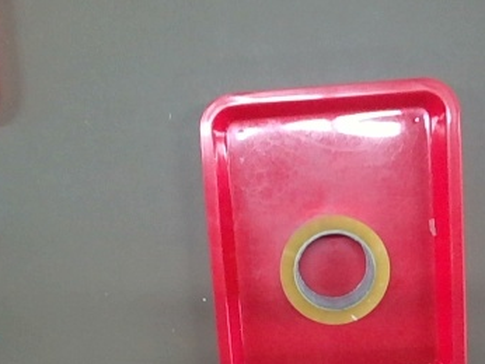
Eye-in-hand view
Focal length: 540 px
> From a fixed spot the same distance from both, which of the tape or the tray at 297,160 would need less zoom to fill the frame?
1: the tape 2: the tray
2
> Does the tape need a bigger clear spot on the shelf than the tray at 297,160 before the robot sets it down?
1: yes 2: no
2
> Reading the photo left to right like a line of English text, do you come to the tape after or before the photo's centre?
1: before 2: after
2
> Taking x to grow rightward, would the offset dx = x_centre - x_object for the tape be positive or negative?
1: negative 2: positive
1
